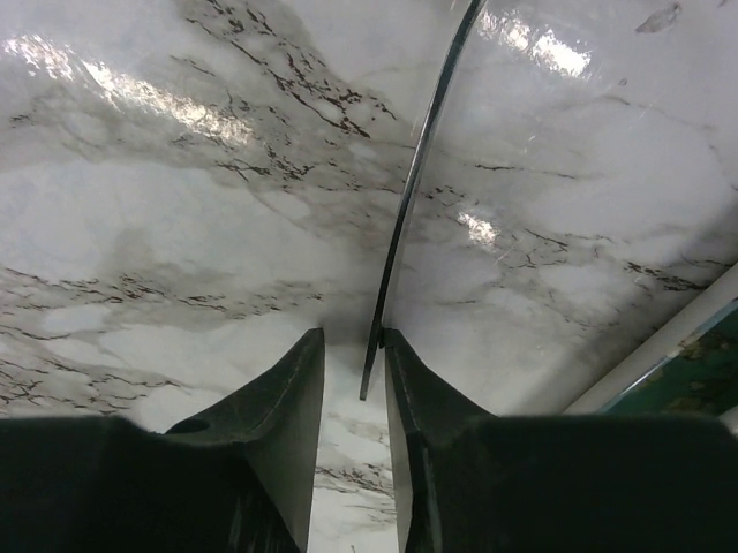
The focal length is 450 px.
depth from camera for the surface at (480, 103)
=> 10.6 cm
How much more distant than the surface at (280, 533) is the surface at (537, 341)?
=> 6.9 cm
I need to know if the surface at (354, 522) is closer than 40 cm to the camera.
=> yes
Measure the straight-line distance from the surface at (564, 108) to the surface at (194, 272).
=> 11.4 cm
